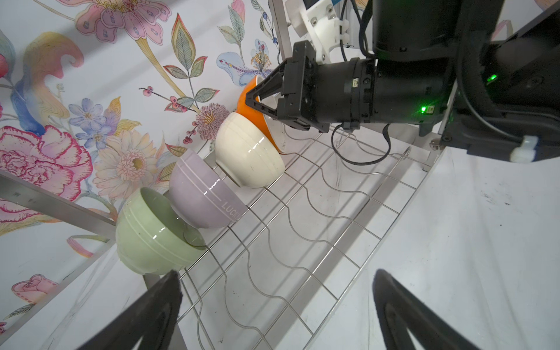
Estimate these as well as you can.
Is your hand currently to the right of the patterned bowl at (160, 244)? Yes.
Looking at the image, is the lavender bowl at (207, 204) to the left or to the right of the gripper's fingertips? Left.
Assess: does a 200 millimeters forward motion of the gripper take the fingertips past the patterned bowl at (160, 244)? Yes.
